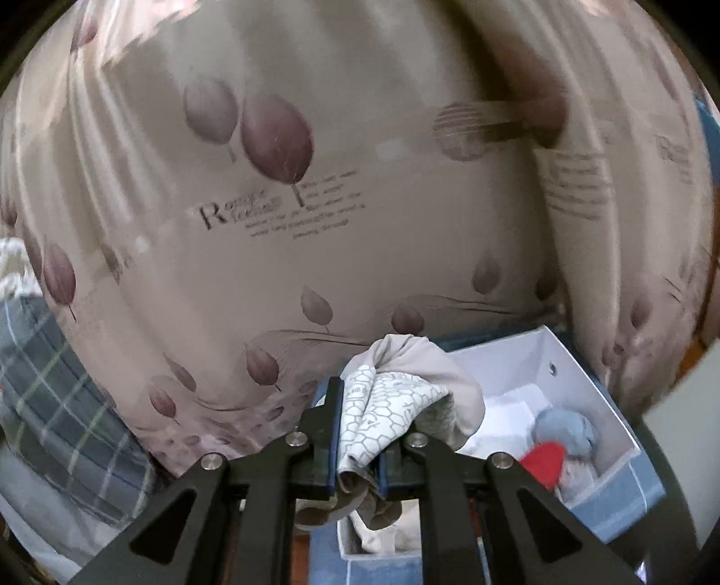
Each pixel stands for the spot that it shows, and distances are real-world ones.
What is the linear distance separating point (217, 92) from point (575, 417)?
59.8 centimetres

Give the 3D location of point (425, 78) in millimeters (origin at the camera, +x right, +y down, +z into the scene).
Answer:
(86, -285, 246)

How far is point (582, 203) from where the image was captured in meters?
0.21

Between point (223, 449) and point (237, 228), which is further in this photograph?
point (223, 449)

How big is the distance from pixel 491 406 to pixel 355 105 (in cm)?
45.4

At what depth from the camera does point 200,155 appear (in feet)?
0.99

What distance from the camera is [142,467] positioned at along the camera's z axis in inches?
20.98

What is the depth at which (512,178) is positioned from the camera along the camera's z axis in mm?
317

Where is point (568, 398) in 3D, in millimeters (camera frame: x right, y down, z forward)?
(281, 117, 272)

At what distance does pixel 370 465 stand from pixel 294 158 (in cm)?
35.4

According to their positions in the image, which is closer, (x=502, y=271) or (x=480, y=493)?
(x=480, y=493)

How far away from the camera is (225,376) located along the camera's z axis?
46.3cm

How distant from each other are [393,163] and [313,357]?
0.38 metres

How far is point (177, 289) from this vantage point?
0.40 m

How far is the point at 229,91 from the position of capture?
10.00 inches

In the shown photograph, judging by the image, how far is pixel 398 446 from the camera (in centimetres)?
7.9

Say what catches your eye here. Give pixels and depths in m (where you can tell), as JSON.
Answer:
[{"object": "plaid cloth", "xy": [50, 396]}, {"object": "white honeycomb-print panel", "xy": [405, 396], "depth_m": 0.097}, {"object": "open white box", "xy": [564, 383], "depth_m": 0.282}, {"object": "beige leaf-print curtain", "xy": [315, 203], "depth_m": 0.358}, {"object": "blue cloth", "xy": [378, 572]}]
